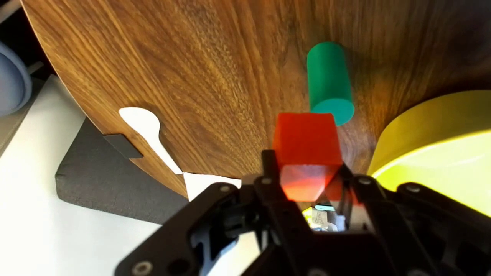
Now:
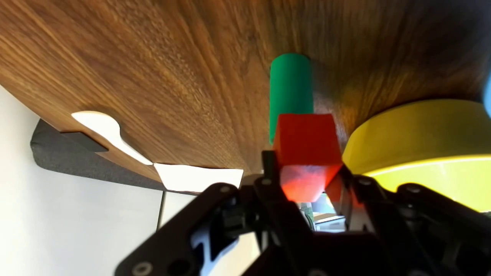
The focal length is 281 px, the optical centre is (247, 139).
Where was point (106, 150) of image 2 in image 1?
[141, 156]
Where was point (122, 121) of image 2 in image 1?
[162, 121]
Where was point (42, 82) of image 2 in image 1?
[99, 77]
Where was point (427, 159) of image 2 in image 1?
[464, 133]
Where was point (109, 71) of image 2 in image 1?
[160, 64]
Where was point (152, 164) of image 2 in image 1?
[182, 173]
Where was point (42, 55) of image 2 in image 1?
[106, 49]
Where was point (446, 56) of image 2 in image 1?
[472, 42]
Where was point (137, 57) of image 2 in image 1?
[188, 49]
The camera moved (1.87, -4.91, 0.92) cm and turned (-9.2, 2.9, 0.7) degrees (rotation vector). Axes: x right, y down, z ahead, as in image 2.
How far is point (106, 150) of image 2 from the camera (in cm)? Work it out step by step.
Same point in image 1: (141, 156)
Lens distortion: small
With the camera's turn undone = (141, 156) rotated by (9.2, -2.9, -0.7) degrees = (124, 112)
Disparity in y = 112 - 150 = -38 px
Pixels from centre = 112 - 139 = -27 px
Depth = (focal length * move down - pixels from centre * move ahead) / disparity = (281 * (-4.91) - (-27) * 0.92) / (-38) = (-1379.71 - (-24.84)) / (-38) = -1354.87 / (-38) = 35.7 cm
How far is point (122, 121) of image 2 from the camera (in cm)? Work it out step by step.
Same point in image 1: (162, 121)
Lens distortion: small
With the camera's turn undone = (162, 121) rotated by (9.2, -2.9, -0.7) degrees = (143, 75)
Disparity in y = 75 - 121 = -46 px
Pixels from centre = 75 - 139 = -64 px
Depth = (focal length * move down - pixels from centre * move ahead) / disparity = (281 * (-4.91) - (-64) * 0.92) / (-46) = (-1379.71 - (-58.88)) / (-46) = -1320.83 / (-46) = 28.7 cm
